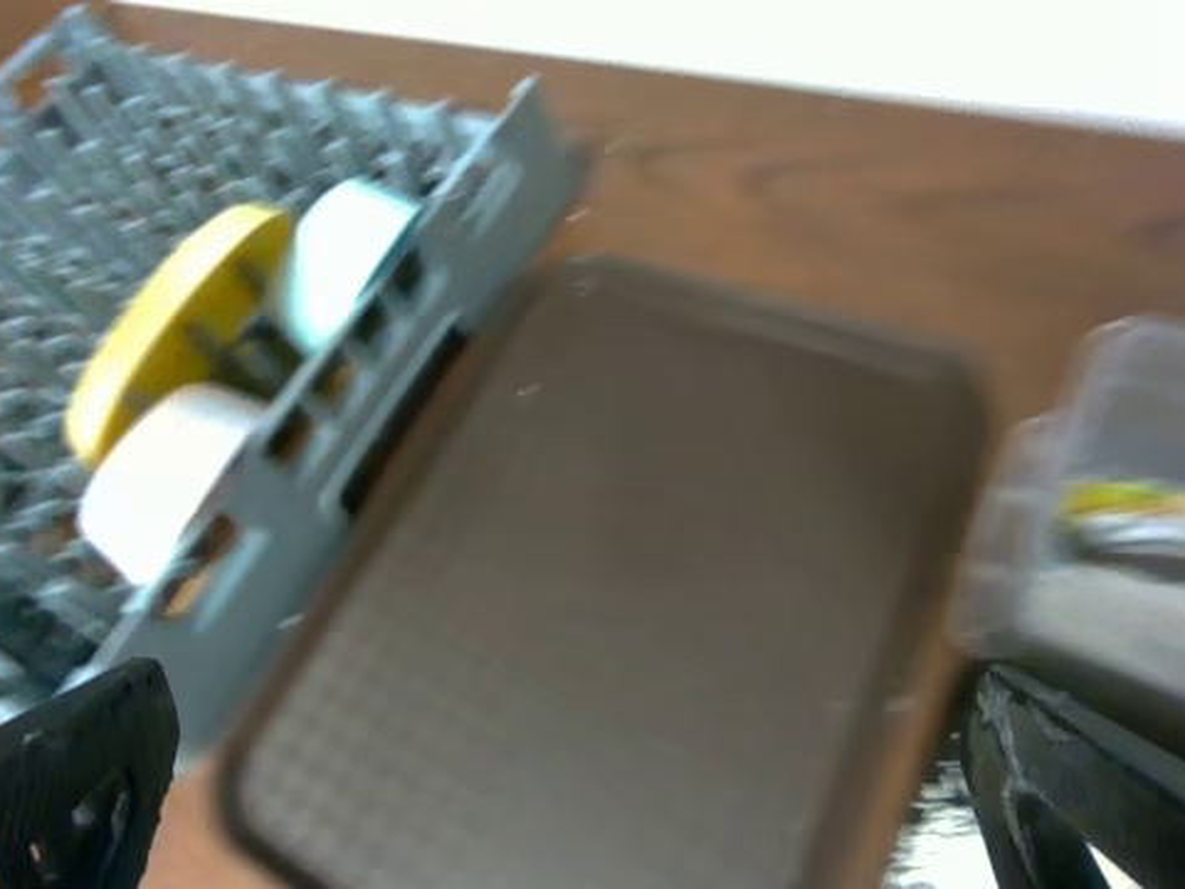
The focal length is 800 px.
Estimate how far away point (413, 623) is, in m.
0.45
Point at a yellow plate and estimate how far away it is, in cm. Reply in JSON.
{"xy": [201, 295], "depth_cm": 41.2}
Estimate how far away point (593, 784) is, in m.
0.39
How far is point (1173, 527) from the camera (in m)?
0.36
